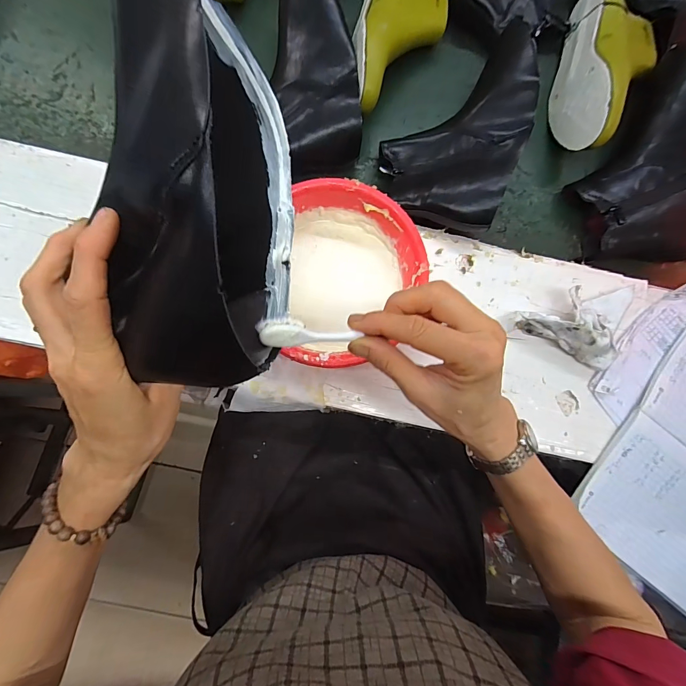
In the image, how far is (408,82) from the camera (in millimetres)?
527

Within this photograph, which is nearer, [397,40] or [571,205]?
[397,40]

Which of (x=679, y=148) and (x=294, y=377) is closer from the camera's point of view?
(x=294, y=377)

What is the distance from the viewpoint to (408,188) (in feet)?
1.49

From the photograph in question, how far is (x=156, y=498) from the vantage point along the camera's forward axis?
3.559ft

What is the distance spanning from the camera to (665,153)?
0.48m

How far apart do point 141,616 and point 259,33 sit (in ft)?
4.66

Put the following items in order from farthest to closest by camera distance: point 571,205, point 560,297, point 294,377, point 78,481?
point 571,205, point 560,297, point 294,377, point 78,481

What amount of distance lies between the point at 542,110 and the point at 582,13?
142mm

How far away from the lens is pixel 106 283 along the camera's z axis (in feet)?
0.62

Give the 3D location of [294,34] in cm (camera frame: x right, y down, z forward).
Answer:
(-6.4, -39.8, 45.7)

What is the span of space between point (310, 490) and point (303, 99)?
0.49 meters

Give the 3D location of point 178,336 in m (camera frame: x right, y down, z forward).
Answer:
(-0.097, -0.004, 0.207)

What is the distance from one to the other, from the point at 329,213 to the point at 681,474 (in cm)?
51.5

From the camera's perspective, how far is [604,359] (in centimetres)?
43.7

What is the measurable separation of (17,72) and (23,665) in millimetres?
680

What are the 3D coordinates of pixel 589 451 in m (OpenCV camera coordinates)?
(0.294, 0.129, 0.442)

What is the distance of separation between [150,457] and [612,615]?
1.214ft

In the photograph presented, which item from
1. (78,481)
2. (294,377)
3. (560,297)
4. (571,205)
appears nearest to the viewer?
(78,481)

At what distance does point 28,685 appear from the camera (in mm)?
256

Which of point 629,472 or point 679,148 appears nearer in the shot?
point 629,472

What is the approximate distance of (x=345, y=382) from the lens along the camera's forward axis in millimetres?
429

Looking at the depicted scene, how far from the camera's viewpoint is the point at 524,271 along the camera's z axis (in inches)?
18.09
